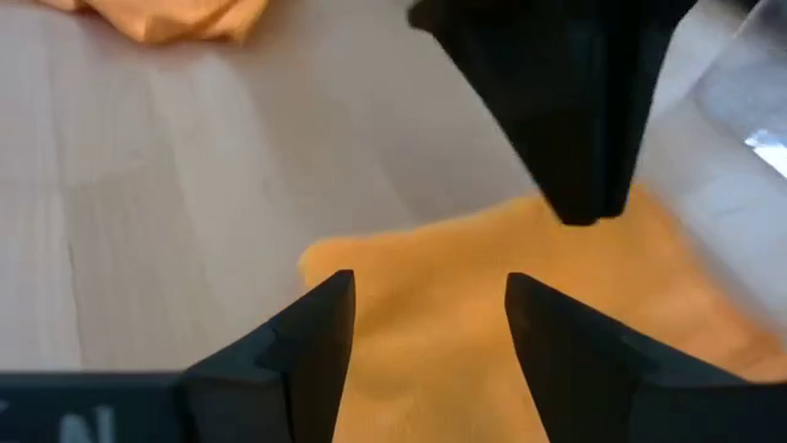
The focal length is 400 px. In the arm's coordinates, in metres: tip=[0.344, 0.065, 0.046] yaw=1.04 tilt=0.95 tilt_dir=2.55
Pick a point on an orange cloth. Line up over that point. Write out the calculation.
Orange cloth: pixel (435, 388)
Where the gripper would land: (406, 351)
Error right in the image: about 0.011 m
Error up in the image: about -0.013 m
Image right, in the arm's axes = (cos(yaw), sin(yaw)) = (cos(1.04), sin(1.04)) = (0.506, 0.862)
Image up, in the arm's axes = (-sin(yaw), cos(yaw)) = (-0.862, 0.506)
Move = error right * image right + error up * image up = 0.011 * (0.506, 0.862) + (-0.013) * (-0.862, 0.506) = (0.017, 0.003) m
Goal = tip + move = (0.344, 0.065) + (0.017, 0.003) = (0.361, 0.068) m
Distance to move = sqrt(0.017^2 + 0.003^2) = 0.017 m
Lined up already (within 0.02 m)? 0.017 < 0.02, so yes
